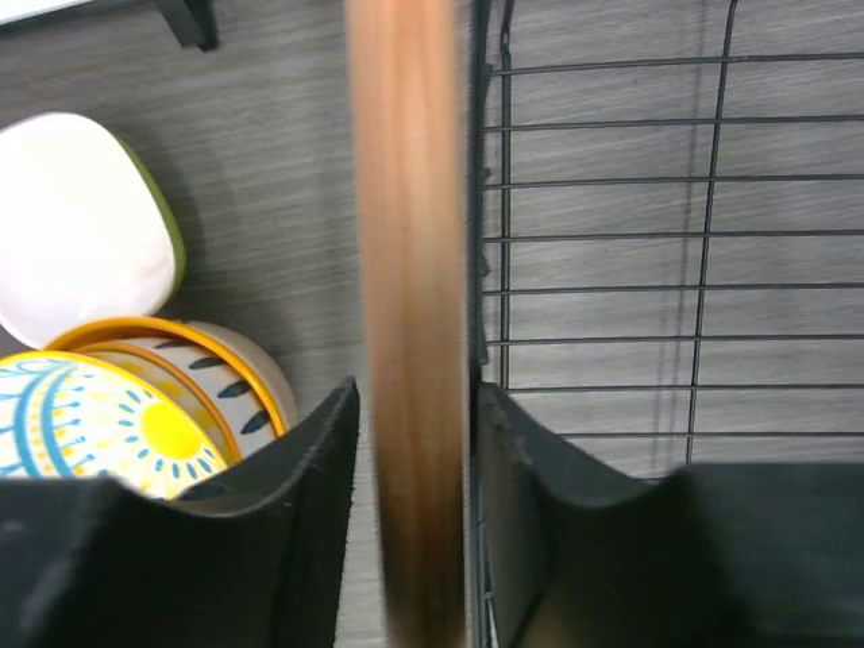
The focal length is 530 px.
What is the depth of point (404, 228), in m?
0.09
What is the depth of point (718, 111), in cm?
26.4
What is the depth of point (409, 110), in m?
0.09
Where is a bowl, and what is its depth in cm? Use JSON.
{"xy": [137, 361], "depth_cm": 19.8}
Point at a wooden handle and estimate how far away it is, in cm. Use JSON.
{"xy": [402, 39], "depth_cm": 8.7}
